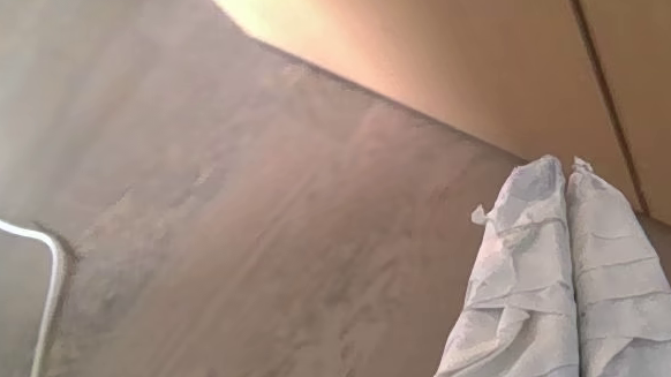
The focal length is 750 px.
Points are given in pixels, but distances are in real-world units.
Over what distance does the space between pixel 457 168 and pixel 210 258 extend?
35.9cm

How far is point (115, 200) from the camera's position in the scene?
1.17 meters

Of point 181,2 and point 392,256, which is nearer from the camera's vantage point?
point 392,256

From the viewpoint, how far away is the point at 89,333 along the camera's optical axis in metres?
1.08

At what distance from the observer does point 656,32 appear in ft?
1.40

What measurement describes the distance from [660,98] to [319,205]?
538mm

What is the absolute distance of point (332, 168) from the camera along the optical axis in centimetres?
97.9

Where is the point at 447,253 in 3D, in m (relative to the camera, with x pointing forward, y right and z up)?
(0.840, 0.128, -0.073)

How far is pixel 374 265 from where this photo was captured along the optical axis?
0.89 metres

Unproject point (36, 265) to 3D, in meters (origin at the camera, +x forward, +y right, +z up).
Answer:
(1.196, -0.425, -0.115)

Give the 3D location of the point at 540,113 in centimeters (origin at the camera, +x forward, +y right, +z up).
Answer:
(66.0, 18.4, 6.8)

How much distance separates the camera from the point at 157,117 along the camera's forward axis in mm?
1204

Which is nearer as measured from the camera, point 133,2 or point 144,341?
point 144,341

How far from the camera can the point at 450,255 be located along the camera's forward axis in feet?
2.74

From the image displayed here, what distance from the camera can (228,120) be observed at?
44.29 inches

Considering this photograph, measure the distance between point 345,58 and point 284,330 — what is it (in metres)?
0.33

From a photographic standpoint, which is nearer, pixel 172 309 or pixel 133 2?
pixel 172 309

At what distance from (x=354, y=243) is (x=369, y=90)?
21.1cm

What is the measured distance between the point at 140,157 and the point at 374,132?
400mm

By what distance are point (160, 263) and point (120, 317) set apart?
0.09m

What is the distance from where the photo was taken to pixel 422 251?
0.86 m
